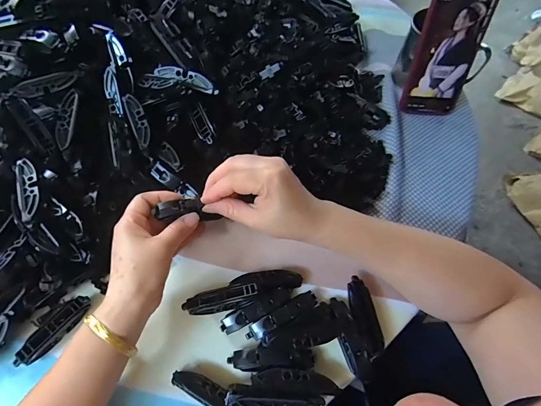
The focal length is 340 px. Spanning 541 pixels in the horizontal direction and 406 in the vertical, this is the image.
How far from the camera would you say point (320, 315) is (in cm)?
34.4

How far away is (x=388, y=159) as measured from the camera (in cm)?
46.9

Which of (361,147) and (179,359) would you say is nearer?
(179,359)

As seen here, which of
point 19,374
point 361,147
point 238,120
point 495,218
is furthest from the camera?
point 495,218

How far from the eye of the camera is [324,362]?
328 mm

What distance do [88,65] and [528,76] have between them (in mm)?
2106

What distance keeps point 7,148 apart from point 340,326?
1.263 feet

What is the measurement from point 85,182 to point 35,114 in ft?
0.29

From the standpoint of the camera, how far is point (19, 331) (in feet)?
1.03

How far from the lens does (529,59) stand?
1.81 m

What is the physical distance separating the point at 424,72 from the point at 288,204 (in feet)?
1.14

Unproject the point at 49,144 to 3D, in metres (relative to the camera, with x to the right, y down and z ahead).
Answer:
(-0.232, -0.061, 0.346)

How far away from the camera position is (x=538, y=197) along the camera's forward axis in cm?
143.7

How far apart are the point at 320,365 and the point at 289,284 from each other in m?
0.08

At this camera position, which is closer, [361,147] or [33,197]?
[33,197]

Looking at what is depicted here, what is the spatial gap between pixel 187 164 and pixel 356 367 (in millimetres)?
292

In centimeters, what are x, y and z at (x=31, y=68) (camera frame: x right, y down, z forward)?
(-27.2, -15.3, 37.8)

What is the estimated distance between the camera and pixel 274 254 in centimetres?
39.4

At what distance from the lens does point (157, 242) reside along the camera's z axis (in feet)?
0.97

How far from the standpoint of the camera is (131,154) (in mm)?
365

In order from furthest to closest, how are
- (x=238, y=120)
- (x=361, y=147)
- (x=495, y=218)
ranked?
1. (x=495, y=218)
2. (x=361, y=147)
3. (x=238, y=120)

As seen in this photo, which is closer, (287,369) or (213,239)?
(287,369)

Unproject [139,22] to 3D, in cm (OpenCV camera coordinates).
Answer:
(-15.4, -20.9, 40.3)
